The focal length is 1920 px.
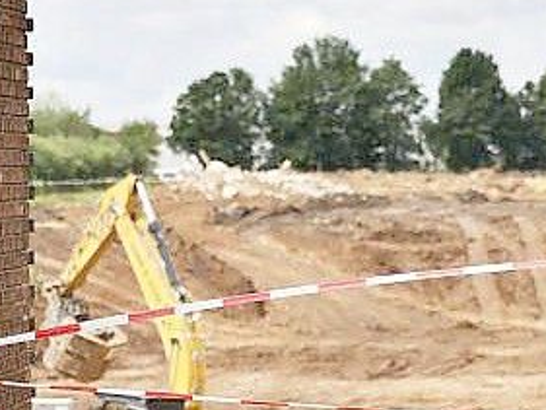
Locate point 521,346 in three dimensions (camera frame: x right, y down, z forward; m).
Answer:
(4.33, 2.47, 33.23)

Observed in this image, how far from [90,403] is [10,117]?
16.5m

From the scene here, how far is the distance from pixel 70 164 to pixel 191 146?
587cm

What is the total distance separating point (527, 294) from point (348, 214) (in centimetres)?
750

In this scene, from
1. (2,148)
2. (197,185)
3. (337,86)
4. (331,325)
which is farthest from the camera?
(337,86)

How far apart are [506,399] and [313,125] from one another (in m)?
35.6

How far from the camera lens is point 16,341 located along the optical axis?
33.1 feet

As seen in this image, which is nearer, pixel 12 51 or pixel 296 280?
pixel 12 51

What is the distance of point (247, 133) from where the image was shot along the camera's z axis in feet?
211

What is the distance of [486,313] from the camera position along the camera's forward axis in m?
36.7

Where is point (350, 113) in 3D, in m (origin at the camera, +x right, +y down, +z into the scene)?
(2.62, -3.08, 64.69)

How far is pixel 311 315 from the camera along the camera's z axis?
35.7 meters

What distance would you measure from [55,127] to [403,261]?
28500 mm

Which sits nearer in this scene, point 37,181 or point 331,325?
point 331,325

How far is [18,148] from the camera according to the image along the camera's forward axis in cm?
1108

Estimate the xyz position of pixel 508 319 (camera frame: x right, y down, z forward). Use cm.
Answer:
(447, 218, 3635)

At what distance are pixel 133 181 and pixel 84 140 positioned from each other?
148 ft

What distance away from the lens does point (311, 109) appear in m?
64.4

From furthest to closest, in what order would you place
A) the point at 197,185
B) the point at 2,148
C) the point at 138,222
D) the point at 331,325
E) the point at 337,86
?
the point at 337,86, the point at 197,185, the point at 331,325, the point at 138,222, the point at 2,148

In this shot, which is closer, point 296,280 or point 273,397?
point 273,397

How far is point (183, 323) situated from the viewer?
60.9 ft

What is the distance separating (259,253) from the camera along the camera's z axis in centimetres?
4049

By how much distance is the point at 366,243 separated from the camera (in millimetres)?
41020
